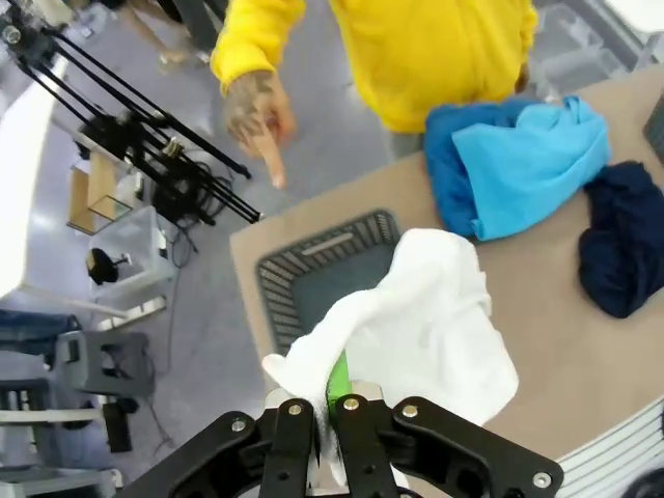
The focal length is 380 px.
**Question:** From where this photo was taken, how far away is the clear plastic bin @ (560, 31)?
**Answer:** 155.6 centimetres

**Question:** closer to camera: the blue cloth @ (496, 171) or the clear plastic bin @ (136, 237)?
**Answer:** the blue cloth

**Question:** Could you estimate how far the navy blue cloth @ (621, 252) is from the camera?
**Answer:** 47.5 centimetres

